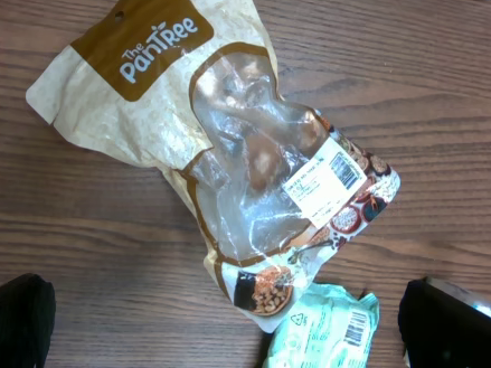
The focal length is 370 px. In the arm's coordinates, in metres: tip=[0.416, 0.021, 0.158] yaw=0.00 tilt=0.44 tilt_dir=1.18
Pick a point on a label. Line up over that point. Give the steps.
Label: at (323, 185)
Going straight down, the gripper lands at: (181, 203)
Offset right in the picture ≈ 0.088 m
Offset up in the picture ≈ 0.016 m
Picture right, in the arm's axes = (cos(yaw), sin(yaw)) = (cos(0.00), sin(0.00)) = (1.000, 0.000)
Picture up, in the arm's axes = (-sin(yaw), cos(yaw)) = (0.000, 1.000)
Move = offset right × picture right + offset up × picture up = 0.088 × (1.000, 0.000) + 0.016 × (0.000, 1.000) = (0.088, 0.016) m
New position = tip + move = (0.416, 0.021) + (0.088, 0.016) = (0.504, 0.037) m
Length of the move = √(0.088² + 0.016²) = 0.089 m
Lined up before the move (within 0.02 m)? 0.089 ≥ 0.02, so no
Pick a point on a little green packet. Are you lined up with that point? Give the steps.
Little green packet: at (328, 327)
Going straight down, the gripper lands at: (181, 203)
Offset right in the picture ≈ 0.104 m
Offset up in the picture ≈ -0.087 m
Picture right, in the arm's axes = (cos(yaw), sin(yaw)) = (cos(0.00), sin(0.00)) = (1.000, 0.000)
Picture up, in the arm's axes = (-sin(yaw), cos(yaw)) = (0.000, 1.000)
Move = offset right × picture right + offset up × picture up = 0.104 × (1.000, 0.000) + (-0.087) × (0.000, 1.000) = (0.104, -0.087) m
New position = tip + move = (0.416, 0.021) + (0.104, -0.087) = (0.520, -0.066) m
Length of the move = √(0.104² + (-0.087)²) = 0.136 m
Lined up (within 0.02 m)? 0.136 ≥ 0.02, so no
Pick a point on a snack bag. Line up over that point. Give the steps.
Snack bag: at (153, 93)
Going straight down, the gripper lands at: (181, 203)
Offset right in the picture ≈ -0.018 m
Offset up in the picture ≈ 0.068 m
Picture right, in the arm's axes = (cos(yaw), sin(yaw)) = (cos(0.00), sin(0.00)) = (1.000, 0.000)
Picture up, in the arm's axes = (-sin(yaw), cos(yaw)) = (0.000, 1.000)
Move = offset right × picture right + offset up × picture up = -0.018 × (1.000, 0.000) + 0.068 × (0.000, 1.000) = (-0.018, 0.068) m
New position = tip + move = (0.416, 0.021) + (-0.018, 0.068) = (0.398, 0.089) m
Length of the move = √((-0.018)² + 0.068²) = 0.070 m
Lined up before the move (within 0.02 m)? 0.070 ≥ 0.02, so no
